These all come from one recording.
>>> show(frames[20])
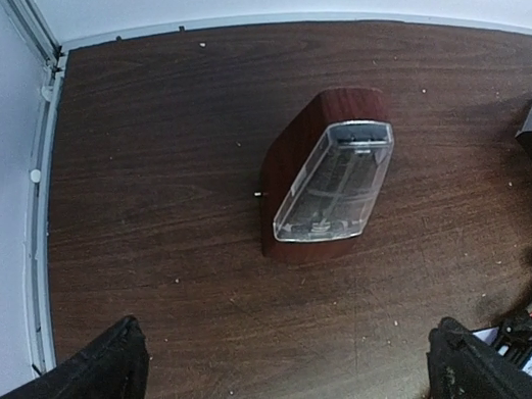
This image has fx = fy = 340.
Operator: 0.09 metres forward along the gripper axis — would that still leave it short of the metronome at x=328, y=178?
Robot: yes
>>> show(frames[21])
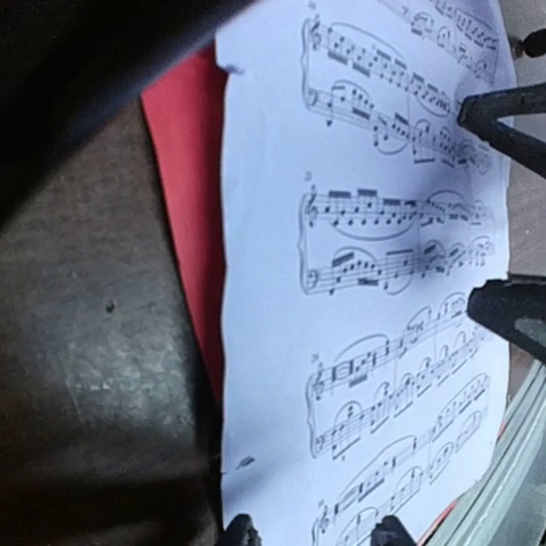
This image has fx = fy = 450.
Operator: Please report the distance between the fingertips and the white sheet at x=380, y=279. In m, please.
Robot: 0.079
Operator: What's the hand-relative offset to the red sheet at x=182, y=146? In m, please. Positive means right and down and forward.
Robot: -0.027, -0.081, +0.023
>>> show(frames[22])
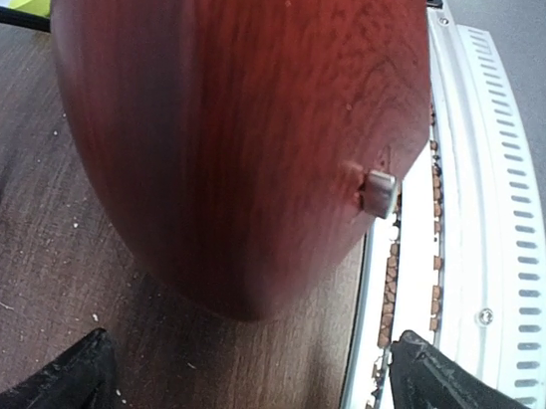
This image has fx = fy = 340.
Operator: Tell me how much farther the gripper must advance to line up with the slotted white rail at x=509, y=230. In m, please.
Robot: 0.082
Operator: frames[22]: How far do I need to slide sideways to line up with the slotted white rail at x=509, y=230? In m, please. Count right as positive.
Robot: +0.168
